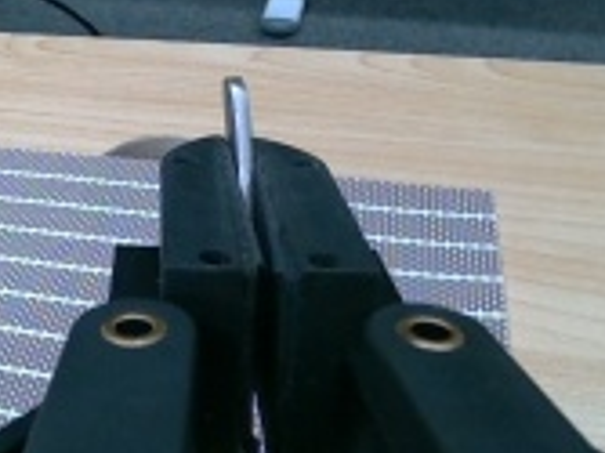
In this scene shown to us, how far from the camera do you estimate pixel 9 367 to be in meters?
0.210

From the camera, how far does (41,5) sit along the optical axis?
1492 mm

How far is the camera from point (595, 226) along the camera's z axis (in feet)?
0.837

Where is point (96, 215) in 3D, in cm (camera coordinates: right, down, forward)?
(-6.7, -0.3, 25.1)

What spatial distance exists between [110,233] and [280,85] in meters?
0.096

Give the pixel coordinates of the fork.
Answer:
(237, 117)

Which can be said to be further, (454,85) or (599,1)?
(599,1)

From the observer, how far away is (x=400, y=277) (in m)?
0.238

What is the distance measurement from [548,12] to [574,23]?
4.9cm

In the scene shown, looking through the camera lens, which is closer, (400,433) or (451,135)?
(400,433)

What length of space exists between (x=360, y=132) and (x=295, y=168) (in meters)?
0.189

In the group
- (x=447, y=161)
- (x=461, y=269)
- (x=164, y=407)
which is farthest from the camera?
(x=447, y=161)

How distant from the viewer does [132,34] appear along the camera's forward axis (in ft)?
4.654

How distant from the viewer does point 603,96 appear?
300 mm

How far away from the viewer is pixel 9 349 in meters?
0.215

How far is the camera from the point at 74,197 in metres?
0.257

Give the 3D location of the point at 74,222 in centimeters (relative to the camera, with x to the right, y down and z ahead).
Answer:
(-7.4, -0.1, 24.9)

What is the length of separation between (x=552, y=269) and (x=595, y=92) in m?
0.091
